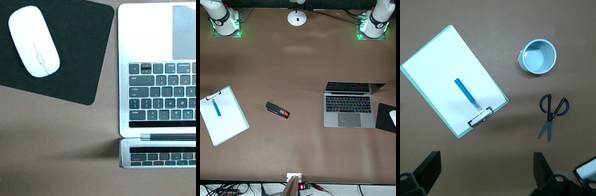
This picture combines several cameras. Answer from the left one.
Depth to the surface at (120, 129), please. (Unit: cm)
approximately 57.5 cm
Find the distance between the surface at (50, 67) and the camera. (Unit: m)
approximately 0.560 m
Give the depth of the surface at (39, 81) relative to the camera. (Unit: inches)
approximately 22.7 in
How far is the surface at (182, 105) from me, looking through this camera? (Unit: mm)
approximately 564 mm
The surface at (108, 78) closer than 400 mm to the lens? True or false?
false
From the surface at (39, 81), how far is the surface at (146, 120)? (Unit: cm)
approximately 18.4 cm
